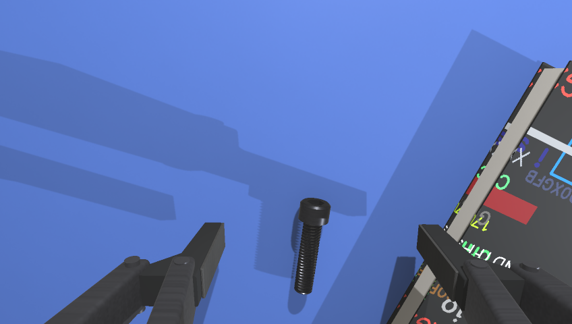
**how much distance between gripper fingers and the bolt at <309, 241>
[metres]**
0.006 metres.

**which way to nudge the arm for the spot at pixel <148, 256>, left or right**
Left.

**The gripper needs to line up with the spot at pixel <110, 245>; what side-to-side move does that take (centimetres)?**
Left 8.9 centimetres.

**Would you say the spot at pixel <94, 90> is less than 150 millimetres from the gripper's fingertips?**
Yes.

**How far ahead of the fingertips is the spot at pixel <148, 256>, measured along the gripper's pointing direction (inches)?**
0.4 inches.

